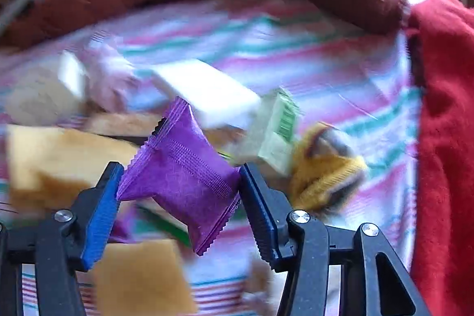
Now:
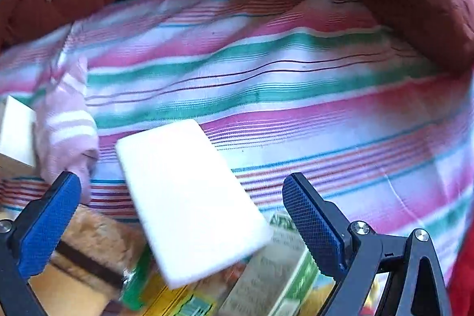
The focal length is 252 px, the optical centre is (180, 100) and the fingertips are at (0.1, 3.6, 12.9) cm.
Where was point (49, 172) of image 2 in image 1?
[100, 93]
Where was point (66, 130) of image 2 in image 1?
[114, 65]
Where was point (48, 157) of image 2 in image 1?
[99, 81]
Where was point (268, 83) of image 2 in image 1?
[245, 45]
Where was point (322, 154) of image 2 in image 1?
[285, 79]
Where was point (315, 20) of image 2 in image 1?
[274, 10]
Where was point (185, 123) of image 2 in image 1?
[194, 60]
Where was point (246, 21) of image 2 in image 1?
[228, 14]
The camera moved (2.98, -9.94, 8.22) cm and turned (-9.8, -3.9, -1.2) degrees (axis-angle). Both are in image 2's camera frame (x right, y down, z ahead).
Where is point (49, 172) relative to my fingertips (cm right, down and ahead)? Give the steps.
Match in image 1: (100, 93)
Lens distortion: too large to triangulate
Depth ~ 15.6 cm
Right of the camera ~ -9.4 cm
Down from the camera ~ 5.1 cm
Offset = (right, down, depth) - fingertips = (-9.4, 5.1, 15.6) - (0.1, 3.6, 12.9) = (-9.5, 1.5, 2.7) cm
Between the fingers? no
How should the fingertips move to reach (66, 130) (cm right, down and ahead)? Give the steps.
Match in image 1: (114, 65)
Lens distortion: small
Without the rotation = (114, 65) rotated by (9.8, 3.9, 1.2) degrees = (131, 19)
Parallax in y = 19 - 130 = -111 px
Pixels from centre = 19 - 100 = -81 px
Depth = (focal length * move down - pixels from centre * move ahead) / parallax = (252 * (-9.94) - (-81) * 8.22) / (-111) = (-2504.88 - (-665.82)) / (-111) = -1839.06 / (-111) = 16.6 cm
Right of the camera ~ -8.2 cm
Down from the camera ~ 2.1 cm
Offset = (right, down, depth) - fingertips = (-8.2, 2.1, 16.6) - (0.1, 3.6, 12.9) = (-8.3, -1.5, 3.7) cm
Between the fingers? no
